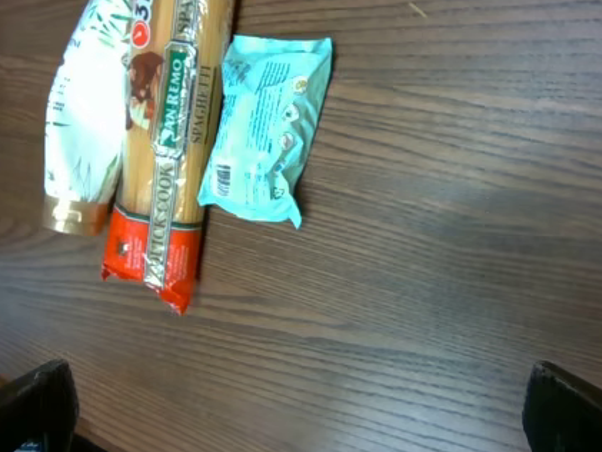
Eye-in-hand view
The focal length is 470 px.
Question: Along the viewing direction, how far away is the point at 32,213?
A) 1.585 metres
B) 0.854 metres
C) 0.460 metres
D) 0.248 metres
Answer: C)

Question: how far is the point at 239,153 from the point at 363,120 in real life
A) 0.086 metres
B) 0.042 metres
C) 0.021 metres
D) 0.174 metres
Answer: A)

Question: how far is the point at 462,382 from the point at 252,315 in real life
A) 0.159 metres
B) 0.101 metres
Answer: A)

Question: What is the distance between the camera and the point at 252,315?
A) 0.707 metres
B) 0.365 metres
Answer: B)

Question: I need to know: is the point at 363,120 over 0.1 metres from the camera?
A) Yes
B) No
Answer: A)

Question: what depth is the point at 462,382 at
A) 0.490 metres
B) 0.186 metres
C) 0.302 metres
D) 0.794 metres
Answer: C)

